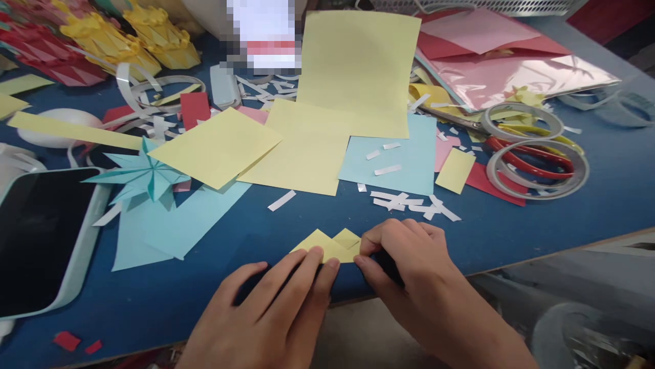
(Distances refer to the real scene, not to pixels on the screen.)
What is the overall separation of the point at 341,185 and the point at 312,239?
3.07 inches

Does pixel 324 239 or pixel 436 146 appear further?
pixel 436 146

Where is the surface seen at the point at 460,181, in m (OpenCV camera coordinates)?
(0.153, -0.006, 0.183)

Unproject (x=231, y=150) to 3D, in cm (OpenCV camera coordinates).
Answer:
(-10.2, -5.0, 17.4)

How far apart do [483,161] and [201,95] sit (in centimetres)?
37.3

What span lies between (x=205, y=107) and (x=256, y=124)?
79 mm

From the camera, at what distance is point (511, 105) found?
0.22 meters

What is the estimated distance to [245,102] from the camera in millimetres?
220

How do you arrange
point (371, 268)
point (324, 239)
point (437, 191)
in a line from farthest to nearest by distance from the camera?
point (437, 191) > point (324, 239) > point (371, 268)

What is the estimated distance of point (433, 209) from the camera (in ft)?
0.55

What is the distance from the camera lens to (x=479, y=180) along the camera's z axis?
18.6 centimetres

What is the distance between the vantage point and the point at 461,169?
189 millimetres

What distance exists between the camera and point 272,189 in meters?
0.17

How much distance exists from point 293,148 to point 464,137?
22.3cm

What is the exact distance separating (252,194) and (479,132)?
0.29 m

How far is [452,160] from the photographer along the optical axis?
0.635 feet

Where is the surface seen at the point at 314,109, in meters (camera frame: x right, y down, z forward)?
(-0.014, -0.129, 0.209)

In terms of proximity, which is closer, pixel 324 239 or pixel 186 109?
pixel 324 239

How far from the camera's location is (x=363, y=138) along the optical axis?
7.99 inches

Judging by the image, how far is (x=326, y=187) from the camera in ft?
0.57

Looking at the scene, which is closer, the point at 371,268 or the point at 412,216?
the point at 371,268

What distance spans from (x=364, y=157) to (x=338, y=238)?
0.12 metres

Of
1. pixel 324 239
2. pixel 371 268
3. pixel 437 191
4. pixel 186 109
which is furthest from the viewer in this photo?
pixel 186 109
